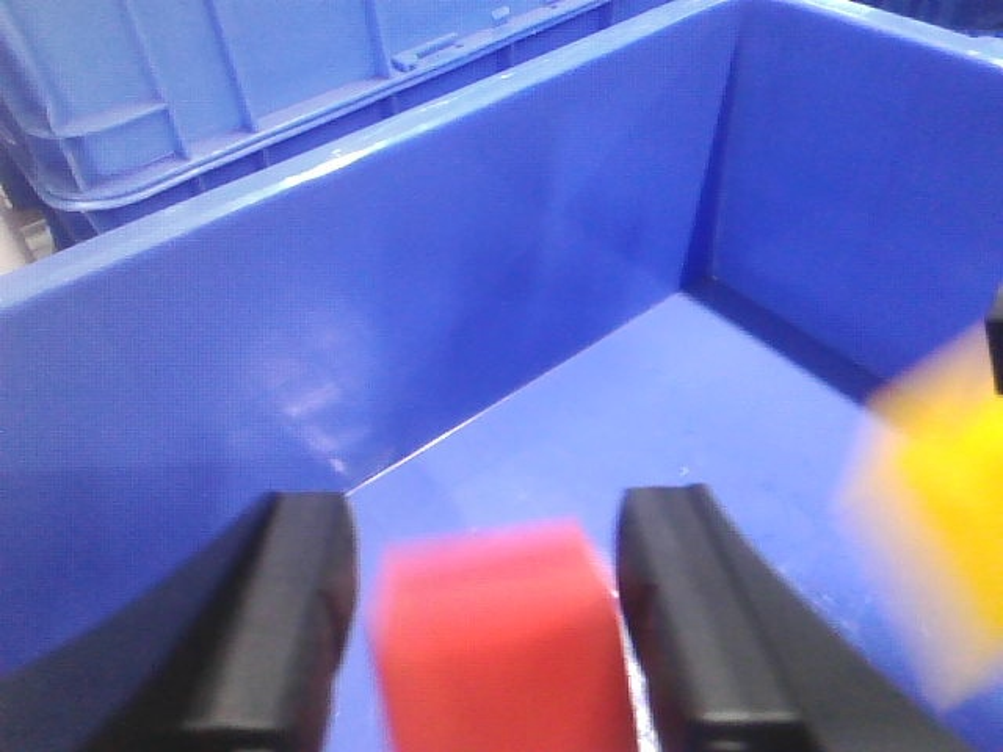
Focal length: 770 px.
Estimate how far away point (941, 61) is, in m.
0.31
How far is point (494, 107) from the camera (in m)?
0.33
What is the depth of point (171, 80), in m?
0.31
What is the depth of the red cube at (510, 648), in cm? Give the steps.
Physical size ≈ 3.3 cm
Endpoints: (377, 667), (619, 633)
Apparent size = sqrt((619 - 377)^2 + (667 - 633)^2) = 244 px
Depth = focal length * physical size / apparent size = 770 * 3.3 / 244 = 10.4 cm
